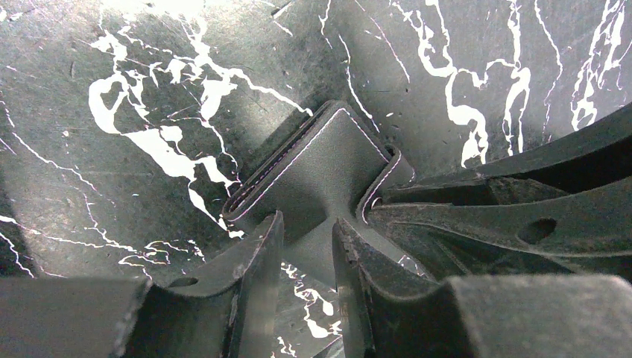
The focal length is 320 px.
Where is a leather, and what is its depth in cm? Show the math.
Location: (323, 179)
Edges: (286, 260), (387, 147)
Apparent size = sqrt((387 - 286)^2 + (260 - 147)^2) = 152 px
Real size ≈ 7.7 cm
Depth = focal length * real size / apparent size = 320 * 7.7 / 152 = 16.2 cm
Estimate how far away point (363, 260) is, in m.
0.090
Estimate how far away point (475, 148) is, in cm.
20.8
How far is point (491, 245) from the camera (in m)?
0.100
